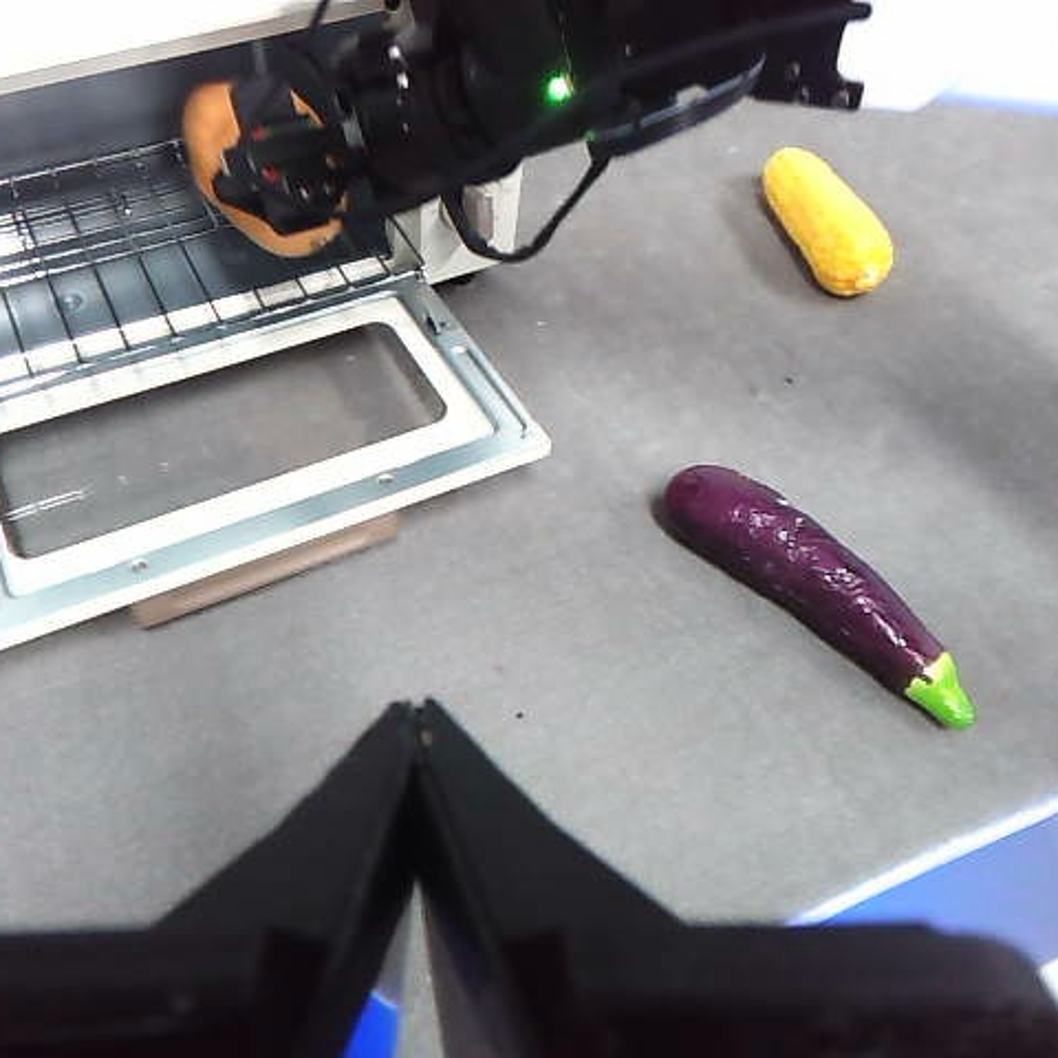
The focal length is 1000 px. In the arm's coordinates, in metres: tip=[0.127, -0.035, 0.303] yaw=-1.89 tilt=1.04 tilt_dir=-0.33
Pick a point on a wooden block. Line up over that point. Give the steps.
Wooden block: pixel (184, 600)
Going straight down, the gripper lands: below the picture
Error right in the picture ≈ -0.108 m
Error up in the picture ≈ 0.220 m
Picture right, in the arm's axes = (cos(yaw), sin(yaw)) = (cos(-1.89), sin(-1.89)) = (-0.314, -0.949)
Picture up, in the arm's axes = (-sin(yaw), cos(yaw)) = (0.949, -0.314)
Move = error right × picture right + error up × picture up = -0.108 × (-0.314, -0.949) + 0.220 × (0.949, -0.314) = (0.243, 0.033) m
Target = tip + move = (0.127, -0.035) + (0.243, 0.033) = (0.370, -0.002) m
Length of the move = √(0.243² + 0.033²) = 0.245 m
Already lined up (within 0.02 m)? 0.245 ≥ 0.02, so no
